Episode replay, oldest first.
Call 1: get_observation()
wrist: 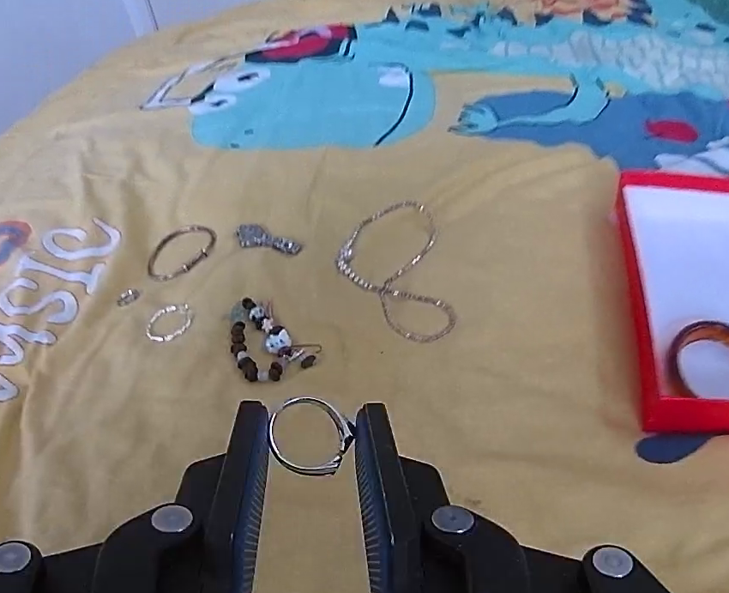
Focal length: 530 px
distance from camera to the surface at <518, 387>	30.3 cm
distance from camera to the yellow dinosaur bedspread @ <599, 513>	23.6 cm
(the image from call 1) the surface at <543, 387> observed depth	30.0 cm
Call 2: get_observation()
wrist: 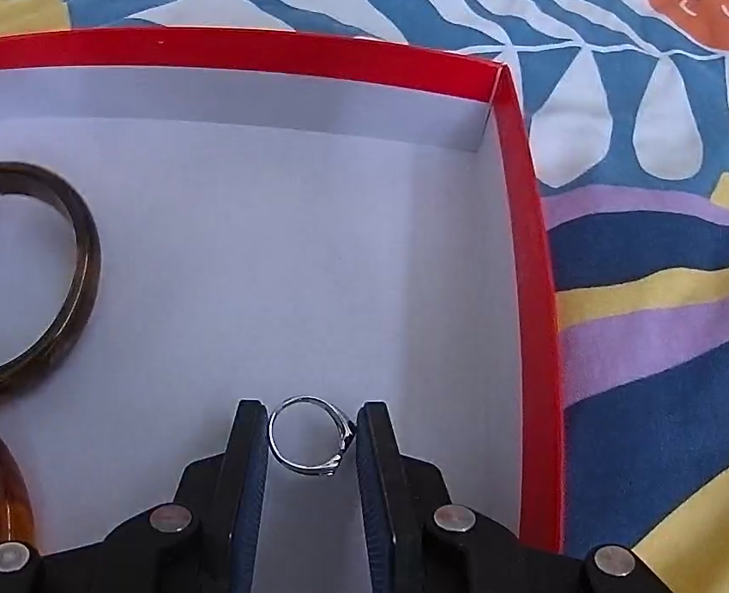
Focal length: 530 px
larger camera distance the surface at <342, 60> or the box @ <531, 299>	the surface at <342, 60>
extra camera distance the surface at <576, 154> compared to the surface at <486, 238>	3.2 cm
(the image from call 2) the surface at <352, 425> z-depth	12.3 cm
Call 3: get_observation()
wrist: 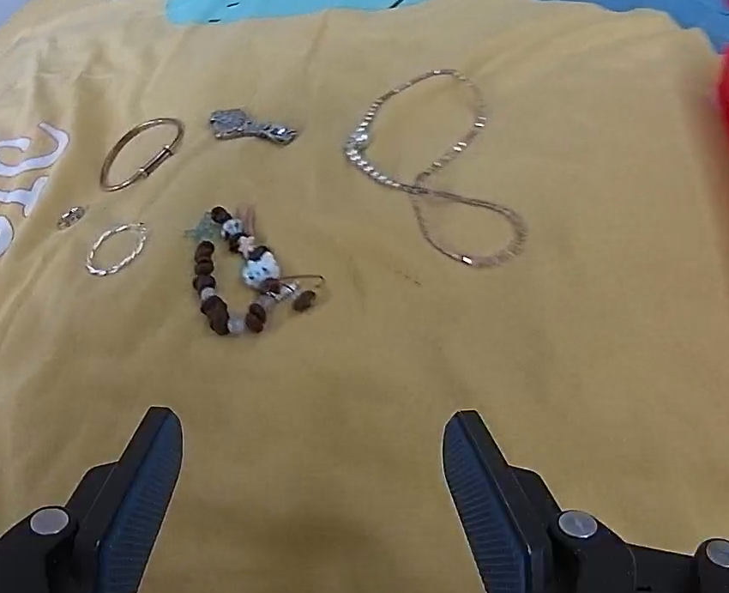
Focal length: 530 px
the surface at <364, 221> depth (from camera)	24.5 cm
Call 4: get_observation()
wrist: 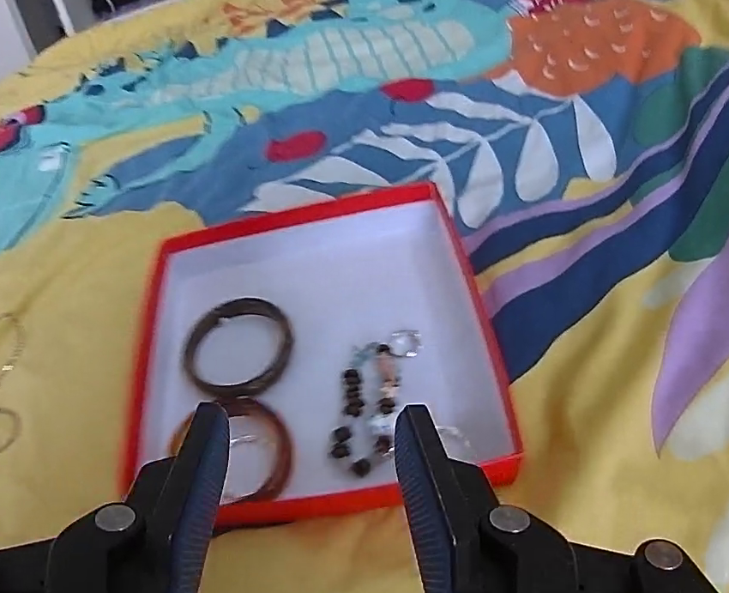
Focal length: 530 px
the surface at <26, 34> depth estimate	144.4 cm
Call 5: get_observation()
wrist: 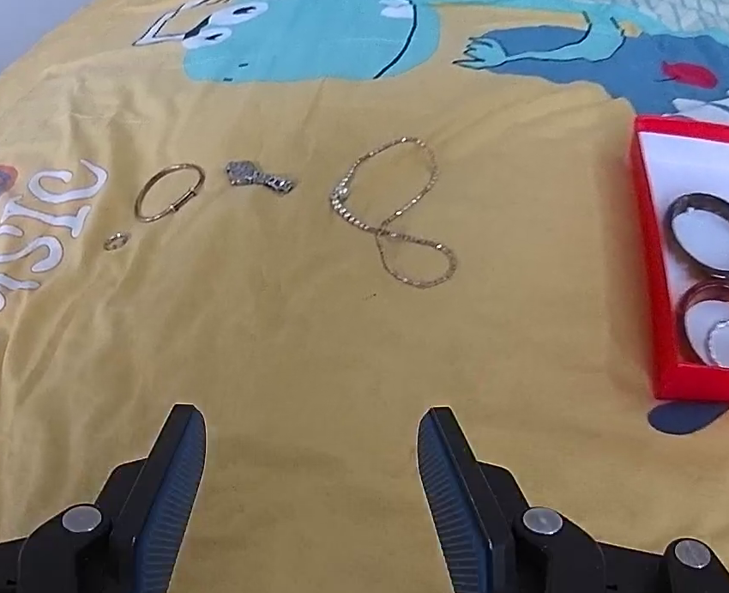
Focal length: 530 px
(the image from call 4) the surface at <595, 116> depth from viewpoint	41.7 cm
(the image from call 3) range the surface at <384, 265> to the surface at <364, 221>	2.8 cm
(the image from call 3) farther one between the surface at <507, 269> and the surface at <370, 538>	the surface at <507, 269>
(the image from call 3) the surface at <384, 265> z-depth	22.9 cm
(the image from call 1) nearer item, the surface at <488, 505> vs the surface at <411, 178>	the surface at <488, 505>
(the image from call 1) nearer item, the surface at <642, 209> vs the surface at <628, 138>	the surface at <642, 209>
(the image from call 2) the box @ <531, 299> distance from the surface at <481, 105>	7.5 cm
